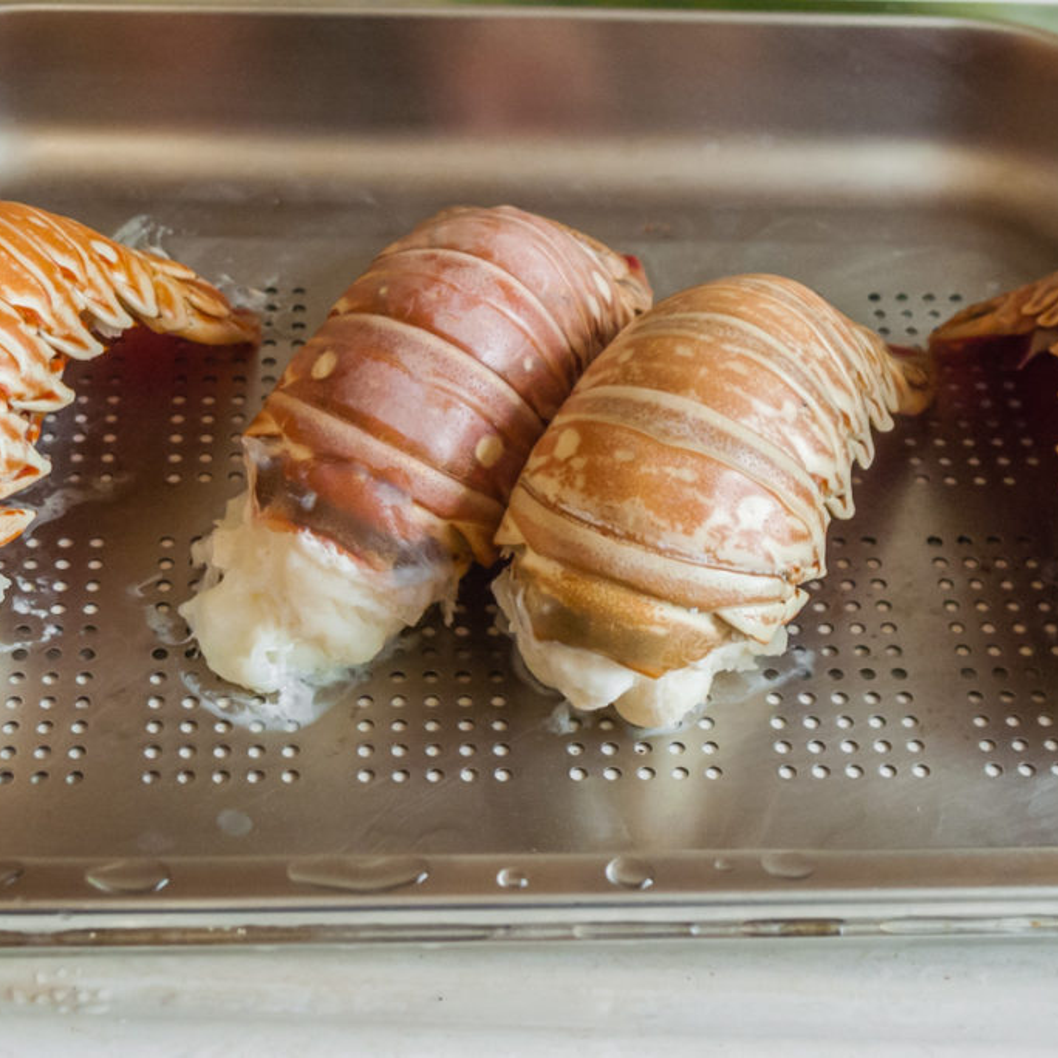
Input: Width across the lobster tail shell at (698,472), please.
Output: 63 mm
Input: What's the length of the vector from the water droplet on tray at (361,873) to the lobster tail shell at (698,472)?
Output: 104 mm
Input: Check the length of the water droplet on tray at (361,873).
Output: 27 mm
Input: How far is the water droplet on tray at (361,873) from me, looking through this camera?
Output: 374 mm
